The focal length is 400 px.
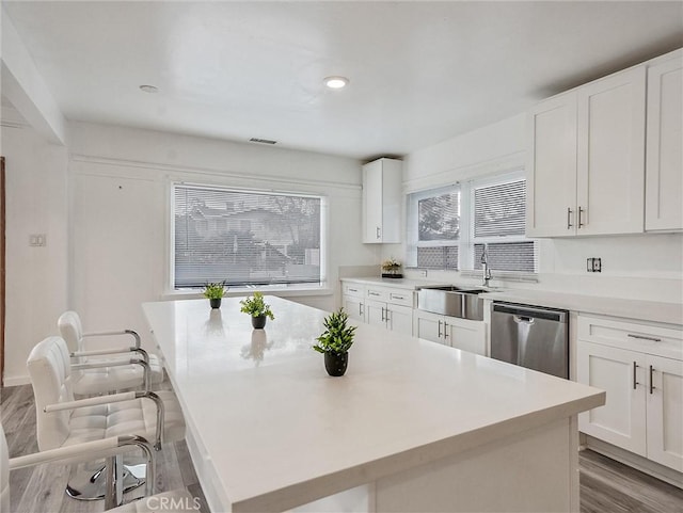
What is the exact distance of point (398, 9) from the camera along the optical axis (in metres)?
2.07

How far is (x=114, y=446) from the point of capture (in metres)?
1.17

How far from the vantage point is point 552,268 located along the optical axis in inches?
131

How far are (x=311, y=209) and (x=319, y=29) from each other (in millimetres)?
2964

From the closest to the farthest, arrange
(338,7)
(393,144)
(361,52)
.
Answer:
(338,7) → (361,52) → (393,144)

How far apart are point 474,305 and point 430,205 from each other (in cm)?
177

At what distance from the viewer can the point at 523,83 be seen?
296 centimetres

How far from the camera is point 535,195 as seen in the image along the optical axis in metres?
3.06

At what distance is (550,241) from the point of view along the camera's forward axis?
3.35 metres

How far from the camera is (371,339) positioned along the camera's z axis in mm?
1646

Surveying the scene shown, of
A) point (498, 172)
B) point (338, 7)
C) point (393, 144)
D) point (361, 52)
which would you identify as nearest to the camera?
point (338, 7)

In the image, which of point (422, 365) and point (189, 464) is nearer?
point (422, 365)

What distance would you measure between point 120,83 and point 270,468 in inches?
127

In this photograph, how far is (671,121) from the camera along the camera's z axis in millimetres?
2303

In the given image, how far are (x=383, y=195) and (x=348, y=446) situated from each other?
14.5ft

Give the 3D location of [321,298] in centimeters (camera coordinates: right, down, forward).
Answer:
(-25, 53, 514)

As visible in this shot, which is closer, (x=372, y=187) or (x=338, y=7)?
(x=338, y=7)

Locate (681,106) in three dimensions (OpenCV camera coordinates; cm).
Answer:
(190, -84, 226)

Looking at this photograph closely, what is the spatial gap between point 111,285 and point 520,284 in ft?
12.8

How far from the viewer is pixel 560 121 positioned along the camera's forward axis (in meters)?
2.88

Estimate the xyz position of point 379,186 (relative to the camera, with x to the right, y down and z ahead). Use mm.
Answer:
(471, -875, 5027)

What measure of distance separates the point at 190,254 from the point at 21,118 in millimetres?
1898

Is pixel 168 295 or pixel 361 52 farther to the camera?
pixel 168 295
